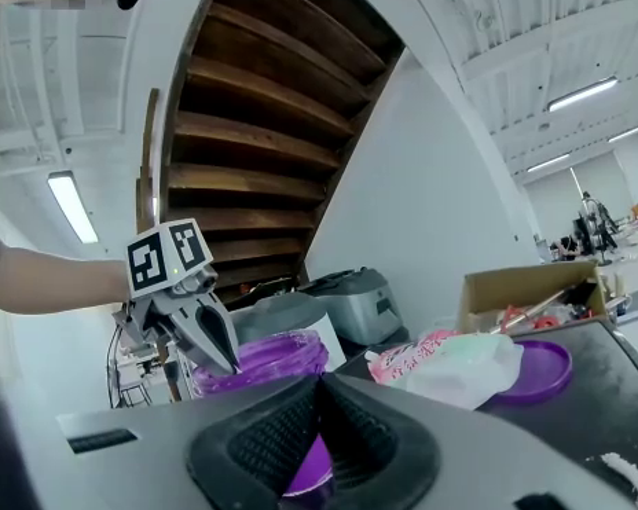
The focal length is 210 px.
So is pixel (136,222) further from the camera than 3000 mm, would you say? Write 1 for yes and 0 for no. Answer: 0
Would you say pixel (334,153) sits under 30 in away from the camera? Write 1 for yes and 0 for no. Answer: 0
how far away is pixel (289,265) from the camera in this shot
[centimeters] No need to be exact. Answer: 214
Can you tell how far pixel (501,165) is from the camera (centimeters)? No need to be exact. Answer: 132
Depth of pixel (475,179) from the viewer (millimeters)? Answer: 1050
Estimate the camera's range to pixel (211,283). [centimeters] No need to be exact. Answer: 25
